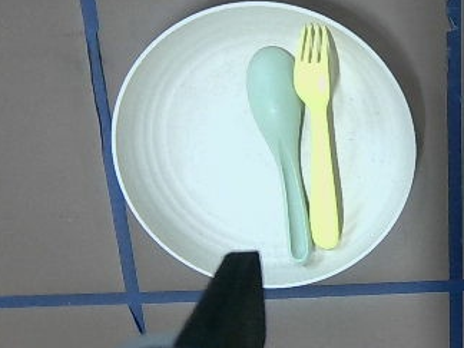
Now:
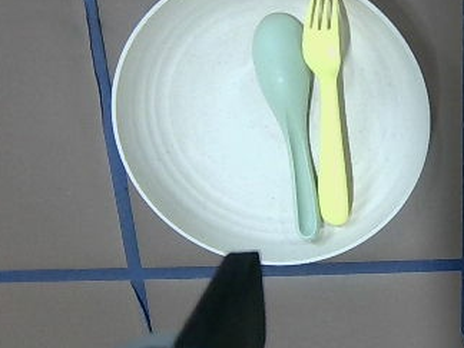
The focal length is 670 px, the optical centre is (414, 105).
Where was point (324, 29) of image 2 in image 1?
[314, 62]
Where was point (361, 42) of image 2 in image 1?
[350, 73]
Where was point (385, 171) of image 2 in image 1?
[374, 196]
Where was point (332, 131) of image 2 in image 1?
[323, 158]
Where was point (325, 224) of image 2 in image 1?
[317, 247]
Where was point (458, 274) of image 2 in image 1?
[446, 295]
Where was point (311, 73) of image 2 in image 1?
[302, 104]
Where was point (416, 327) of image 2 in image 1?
[405, 347]
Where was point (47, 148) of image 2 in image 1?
[49, 177]
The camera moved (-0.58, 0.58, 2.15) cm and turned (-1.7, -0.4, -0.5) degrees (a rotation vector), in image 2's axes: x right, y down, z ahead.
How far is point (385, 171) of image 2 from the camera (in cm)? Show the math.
Same point in image 1: (374, 196)
Lens distortion: small
With the camera's turn undone = (374, 196) rotated by (1.7, 0.4, 0.5) degrees = (378, 175)
Parallax in x = 378 - 385 = -7 px, too small to triangulate
Depth by eye ≈ 44.9 cm
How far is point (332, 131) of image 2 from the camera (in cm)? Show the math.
Same point in image 1: (323, 158)
Lens distortion: small
With the camera's turn undone = (323, 158) rotated by (1.7, 0.4, 0.5) degrees = (328, 137)
Parallax in y = 137 - 131 = 6 px, too small to triangulate
Depth by eye ≈ 43.4 cm
